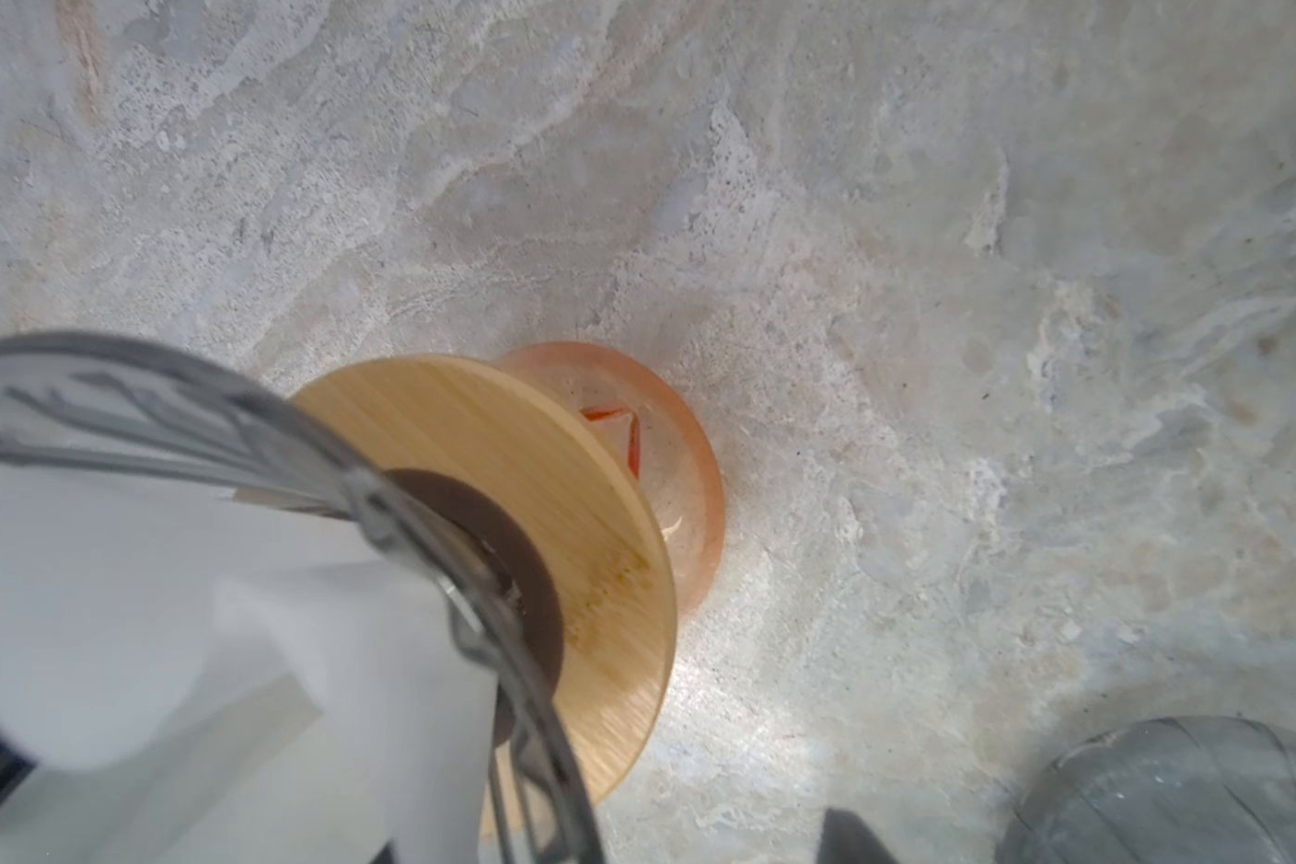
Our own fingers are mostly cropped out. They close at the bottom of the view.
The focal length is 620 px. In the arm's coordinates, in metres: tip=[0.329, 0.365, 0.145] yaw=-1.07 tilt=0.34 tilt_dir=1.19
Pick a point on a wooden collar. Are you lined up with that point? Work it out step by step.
Wooden collar: at (561, 475)
Spot straight below the gripper: (658, 735)
Gap right in the picture ≈ -0.019 m
Gap up in the picture ≈ 0.048 m
Picture right, in the arm's axes = (cos(yaw), sin(yaw)) = (cos(-1.07), sin(-1.07)) = (0.480, -0.877)
Picture up, in the arm's axes = (-sin(yaw), cos(yaw)) = (0.877, 0.480)
Move = gap right × picture right + gap up × picture up = -0.019 × (0.480, -0.877) + 0.048 × (0.877, 0.480) = (0.033, 0.040) m
Target = tip + move = (0.329, 0.365) + (0.033, 0.040) = (0.362, 0.405) m
Length of the move = √(0.033² + 0.040²) = 0.052 m
Lined up (within 0.02 m)? 0.052 ≥ 0.02, so no
